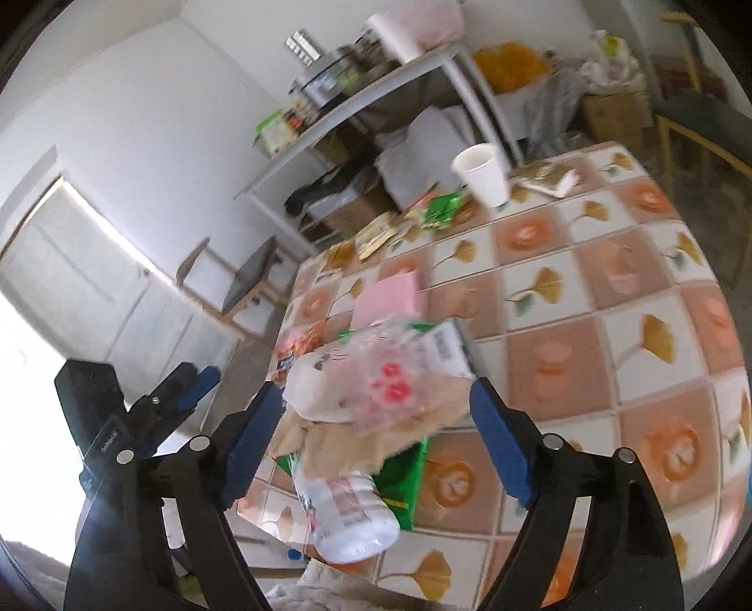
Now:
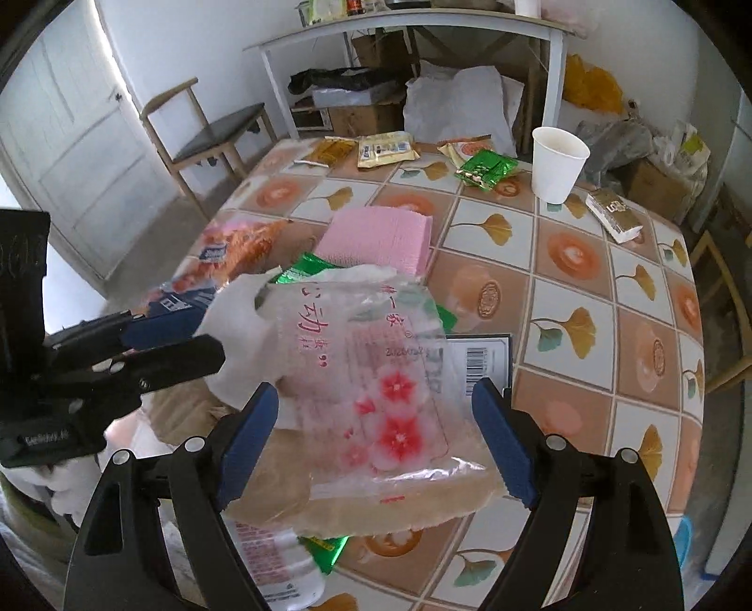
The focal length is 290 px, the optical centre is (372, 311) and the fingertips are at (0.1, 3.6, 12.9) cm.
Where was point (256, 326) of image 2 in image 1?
[317, 377]
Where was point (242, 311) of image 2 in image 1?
[305, 371]
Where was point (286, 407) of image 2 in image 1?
[341, 411]
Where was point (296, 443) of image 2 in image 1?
[350, 427]
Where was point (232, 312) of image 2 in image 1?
[299, 376]
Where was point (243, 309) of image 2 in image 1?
[305, 370]
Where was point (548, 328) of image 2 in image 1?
[520, 298]
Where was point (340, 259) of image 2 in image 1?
[364, 327]
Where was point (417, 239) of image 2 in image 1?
[409, 290]
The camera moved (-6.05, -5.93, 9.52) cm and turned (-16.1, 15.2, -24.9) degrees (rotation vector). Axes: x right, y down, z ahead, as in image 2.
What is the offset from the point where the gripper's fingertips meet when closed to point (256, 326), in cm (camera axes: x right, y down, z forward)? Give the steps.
In image 1: (317, 377)
Lens distortion: small
Corrected for the turn = (317, 377) rotated by (16.1, -15.2, 24.9) degrees = (227, 249)
Shift in y = 249 − 326 = -77 px
Pixels from centre = 249 − 311 = -62 px
Depth = (focal length × move down − pixels from centre × move ahead) / shift = (290 × (-5.93) − (-62) × 9.52) / (-77) = (-1719.7 − (-590.24)) / (-77) = -1129.46 / (-77) = 14.7 cm
Right of the camera ≈ -6.2 cm
Down from the camera ≈ 0.9 cm
From the fingertips = (right, down, depth) − fingertips = (-6.2, 0.9, 14.7) − (0.1, 3.6, 12.9) = (-6.3, -2.7, 1.8) cm
Would closing now pinch that exact spot? no
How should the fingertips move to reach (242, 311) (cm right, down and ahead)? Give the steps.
In image 1: (305, 371)
Lens distortion: small
Corrected for the turn = (305, 371) rotated by (16.1, -15.2, 24.9) degrees = (215, 237)
Shift in y = 237 − 311 = -74 px
Pixels from centre = 237 − 311 = -74 px
Depth = (focal length × move down − pixels from centre × move ahead) / shift = (290 × (-5.93) − (-74) × 9.52) / (-74) = (-1719.7 − (-704.48)) / (-74) = -1015.22 / (-74) = 13.7 cm
Right of the camera ≈ -6.6 cm
Down from the camera ≈ 0.0 cm
From the fingertips = (right, down, depth) − fingertips = (-6.6, 0.0, 13.7) − (0.1, 3.6, 12.9) = (-6.7, -3.6, 0.8) cm
Would closing now pinch that exact spot? no
